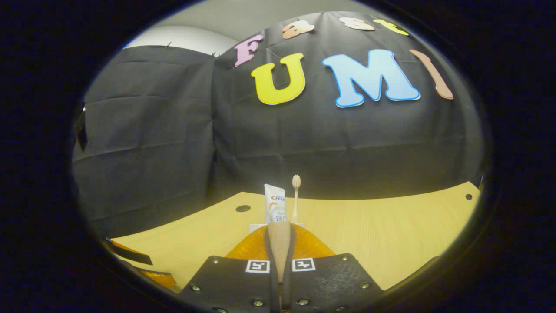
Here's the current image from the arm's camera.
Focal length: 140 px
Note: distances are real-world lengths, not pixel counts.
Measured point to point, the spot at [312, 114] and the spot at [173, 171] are 0.80 metres apart.
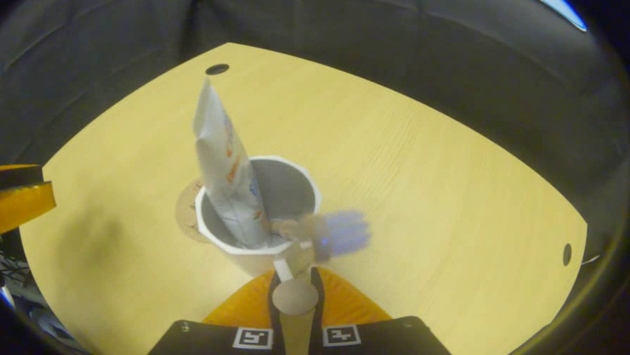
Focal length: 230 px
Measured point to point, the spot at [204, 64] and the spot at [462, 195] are 0.64 metres apart.
